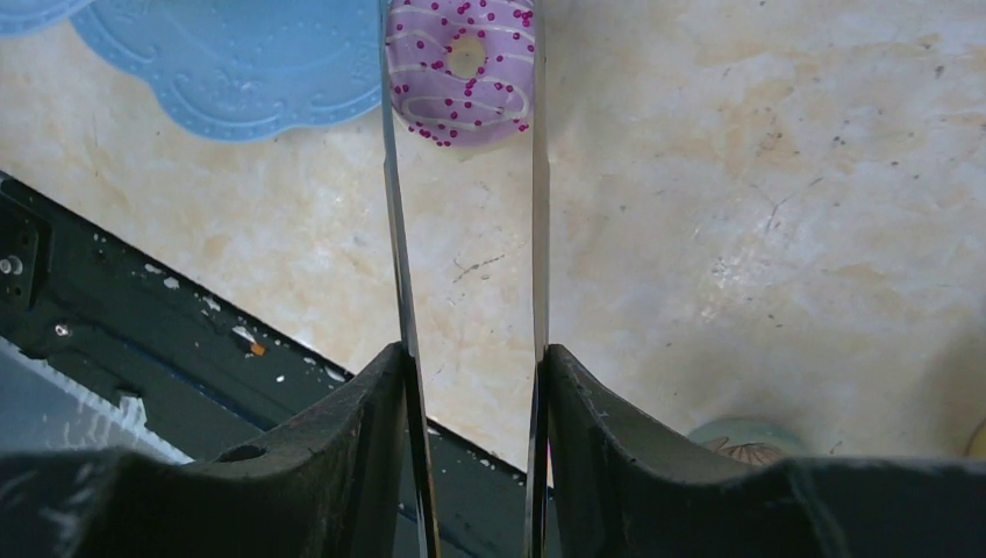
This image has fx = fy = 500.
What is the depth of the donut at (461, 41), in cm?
16.8
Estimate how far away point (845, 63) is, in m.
0.21
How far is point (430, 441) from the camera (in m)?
0.30
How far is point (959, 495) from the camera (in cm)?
3.3
